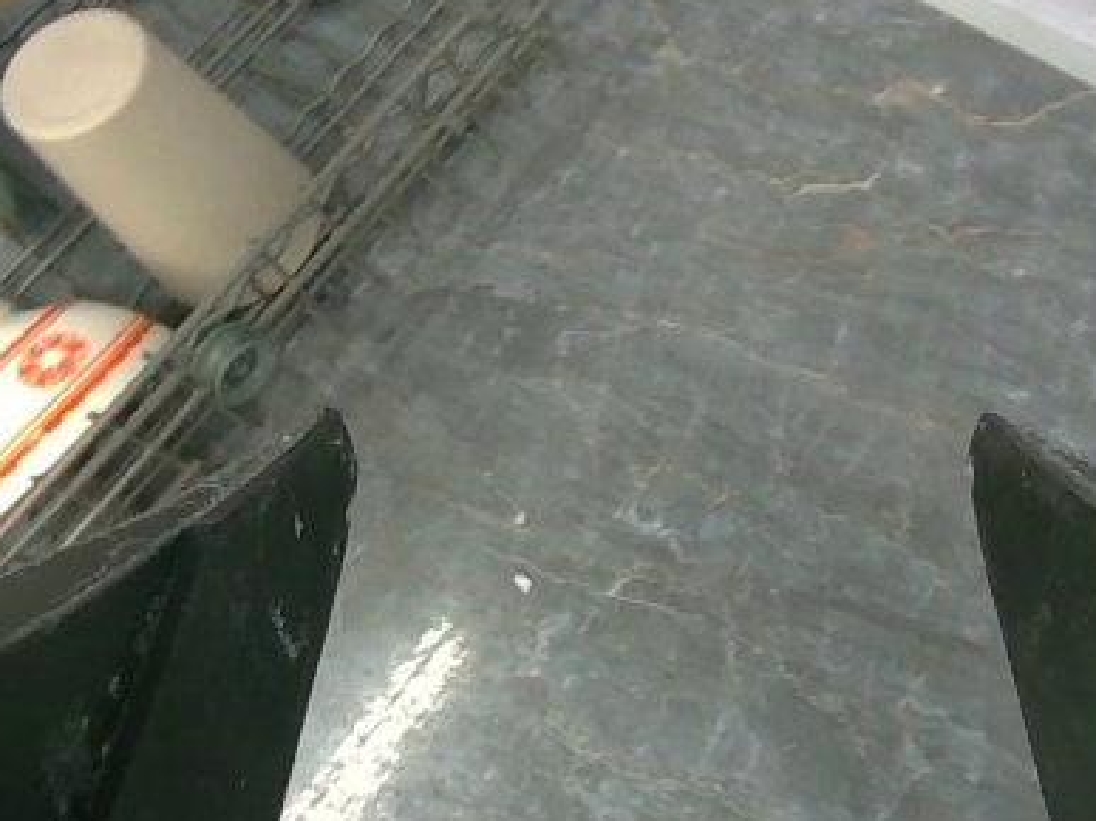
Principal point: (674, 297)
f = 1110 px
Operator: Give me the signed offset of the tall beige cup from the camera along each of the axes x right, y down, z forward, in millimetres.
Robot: (-203, -57, 430)
